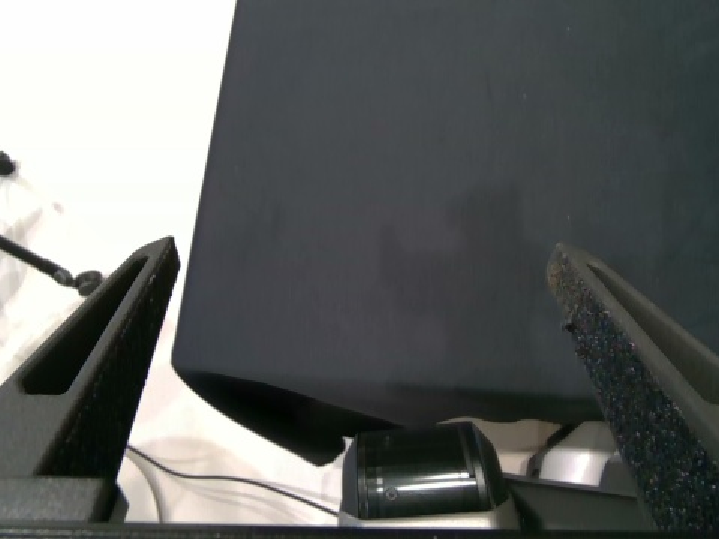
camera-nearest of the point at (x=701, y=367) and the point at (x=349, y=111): The point at (x=701, y=367).
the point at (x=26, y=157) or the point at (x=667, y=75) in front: The point at (x=667, y=75).
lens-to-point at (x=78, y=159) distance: 1583 mm.
